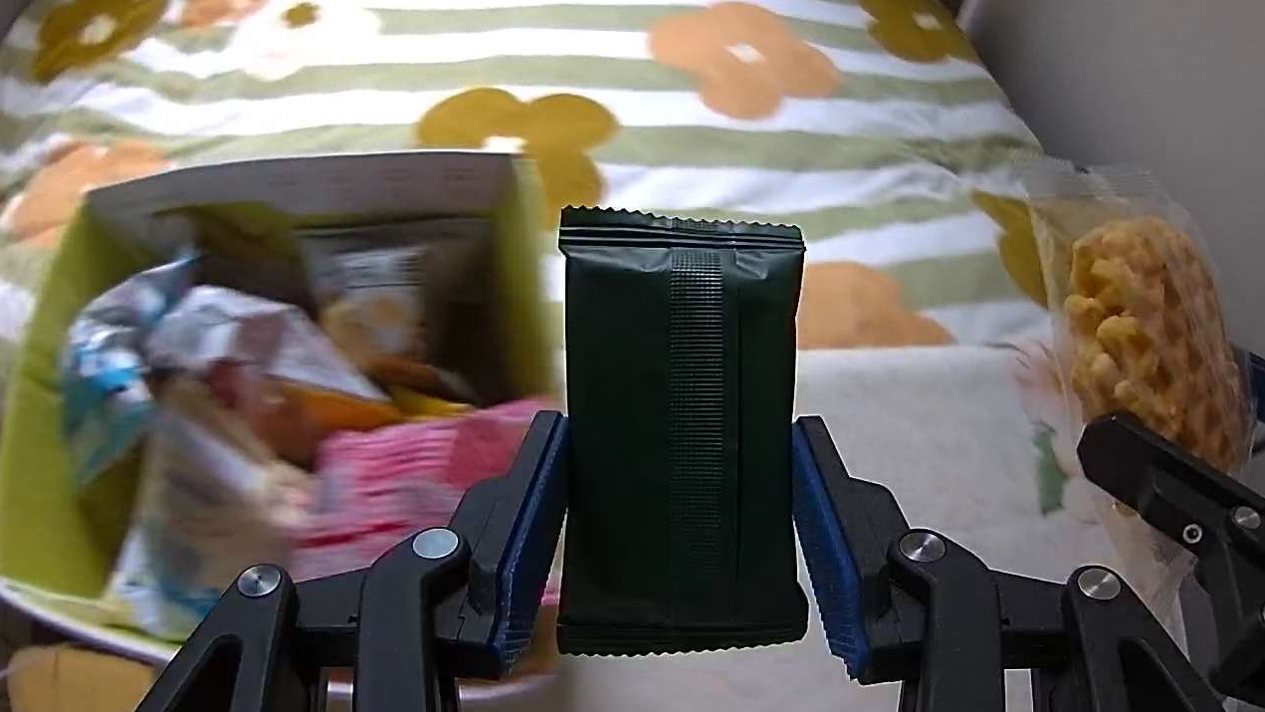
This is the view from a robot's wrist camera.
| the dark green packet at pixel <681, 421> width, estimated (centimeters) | 4.2 |
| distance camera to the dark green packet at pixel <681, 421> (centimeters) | 11.5 |
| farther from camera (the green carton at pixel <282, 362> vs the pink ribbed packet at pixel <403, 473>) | green carton |
